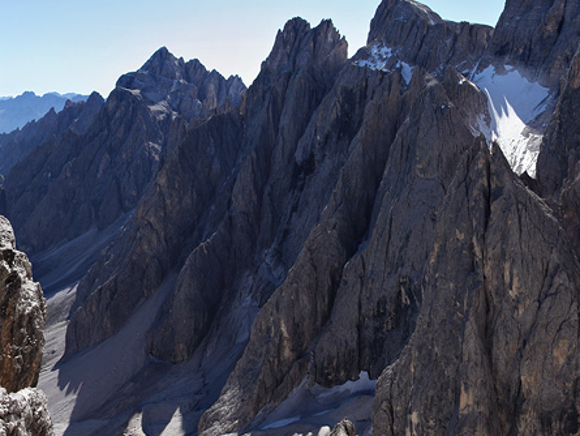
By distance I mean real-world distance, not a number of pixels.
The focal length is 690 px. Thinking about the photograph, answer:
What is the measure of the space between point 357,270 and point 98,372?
2632cm

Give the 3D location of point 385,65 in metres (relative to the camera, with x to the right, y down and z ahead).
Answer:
(9.39, -14.70, 67.65)

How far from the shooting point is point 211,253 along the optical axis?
6341 centimetres

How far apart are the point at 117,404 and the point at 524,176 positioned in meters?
35.3

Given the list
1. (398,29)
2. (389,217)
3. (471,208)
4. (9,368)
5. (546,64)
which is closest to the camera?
(9,368)

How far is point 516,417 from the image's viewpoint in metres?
33.0

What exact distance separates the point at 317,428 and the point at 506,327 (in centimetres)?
1382

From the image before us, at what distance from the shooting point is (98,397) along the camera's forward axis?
57.3m

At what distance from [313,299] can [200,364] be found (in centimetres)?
1326

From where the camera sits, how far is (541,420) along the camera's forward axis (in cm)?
3219

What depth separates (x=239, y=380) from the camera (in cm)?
4917

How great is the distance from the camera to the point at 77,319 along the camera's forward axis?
6629cm

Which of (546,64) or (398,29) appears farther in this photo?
(398,29)

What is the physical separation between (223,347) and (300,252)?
10.9 meters

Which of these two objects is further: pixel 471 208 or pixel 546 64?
pixel 546 64

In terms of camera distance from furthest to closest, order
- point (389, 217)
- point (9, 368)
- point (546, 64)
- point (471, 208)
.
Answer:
point (546, 64) > point (389, 217) > point (471, 208) > point (9, 368)

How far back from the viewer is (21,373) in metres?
13.1

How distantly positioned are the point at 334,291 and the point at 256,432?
39.4 ft

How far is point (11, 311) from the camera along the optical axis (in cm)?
1273

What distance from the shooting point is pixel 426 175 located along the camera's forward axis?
47.1 meters

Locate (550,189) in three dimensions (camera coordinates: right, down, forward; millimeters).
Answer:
(17515, -1898, 45048)

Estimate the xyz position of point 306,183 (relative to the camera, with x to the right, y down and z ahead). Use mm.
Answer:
(1705, -3142, 64513)

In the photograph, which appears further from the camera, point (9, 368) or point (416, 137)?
point (416, 137)
